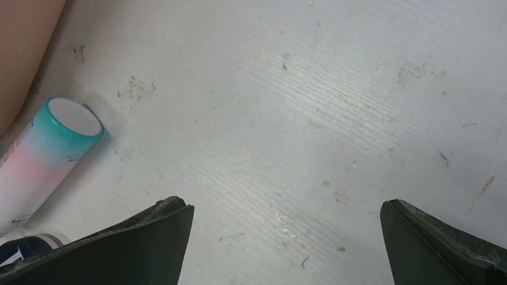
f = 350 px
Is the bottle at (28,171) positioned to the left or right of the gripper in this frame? Left.
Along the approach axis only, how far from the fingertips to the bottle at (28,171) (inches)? 3.3 inches.
